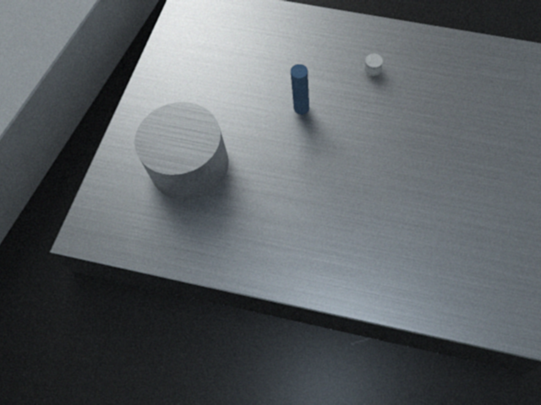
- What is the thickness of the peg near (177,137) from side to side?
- About 3.8 centimeters
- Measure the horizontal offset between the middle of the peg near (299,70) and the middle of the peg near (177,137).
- About 6.3 centimeters
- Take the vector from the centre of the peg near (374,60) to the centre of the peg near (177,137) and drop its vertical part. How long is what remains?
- About 10.7 centimeters
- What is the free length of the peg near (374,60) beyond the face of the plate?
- About 0.7 centimeters
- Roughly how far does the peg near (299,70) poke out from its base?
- About 2.9 centimeters
